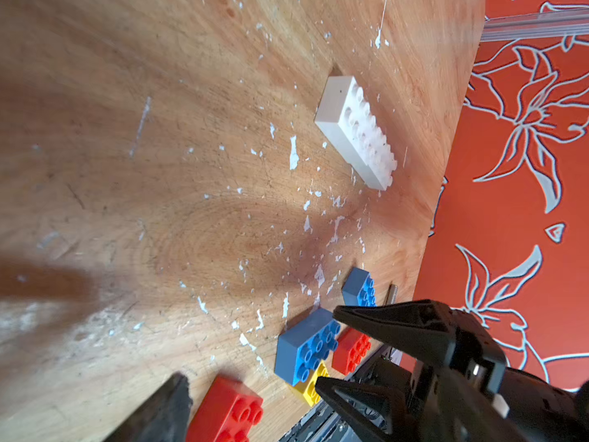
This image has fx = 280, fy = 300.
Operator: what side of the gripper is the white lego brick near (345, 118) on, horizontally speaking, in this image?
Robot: Right
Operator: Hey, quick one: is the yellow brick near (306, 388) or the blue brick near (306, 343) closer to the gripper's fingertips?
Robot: The blue brick
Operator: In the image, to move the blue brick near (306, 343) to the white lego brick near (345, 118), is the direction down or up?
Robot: Up
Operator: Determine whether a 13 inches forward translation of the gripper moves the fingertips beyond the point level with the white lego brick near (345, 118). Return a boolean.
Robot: True
